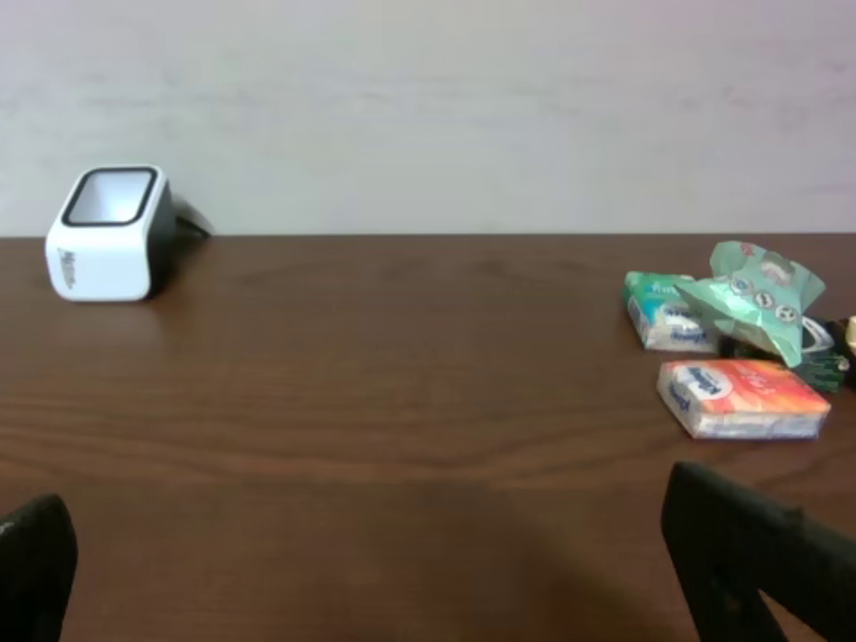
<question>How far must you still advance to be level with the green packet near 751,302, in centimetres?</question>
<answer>~26.6 centimetres</answer>
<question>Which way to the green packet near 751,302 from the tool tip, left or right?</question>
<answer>Right</answer>
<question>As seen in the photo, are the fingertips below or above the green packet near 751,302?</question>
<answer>Below</answer>
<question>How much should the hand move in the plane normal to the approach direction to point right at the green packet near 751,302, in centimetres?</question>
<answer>Right: 25.2 centimetres and down: 7.1 centimetres</answer>
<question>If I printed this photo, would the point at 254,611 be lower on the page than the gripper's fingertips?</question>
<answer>Yes</answer>
